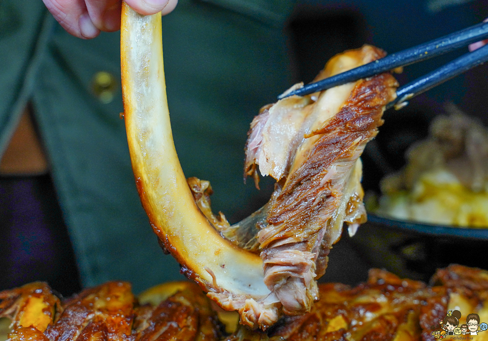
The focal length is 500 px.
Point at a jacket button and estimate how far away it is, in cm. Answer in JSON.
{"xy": [104, 87], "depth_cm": 29.0}
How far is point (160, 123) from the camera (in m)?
0.170
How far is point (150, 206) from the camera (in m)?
0.171
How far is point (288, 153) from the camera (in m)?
0.180
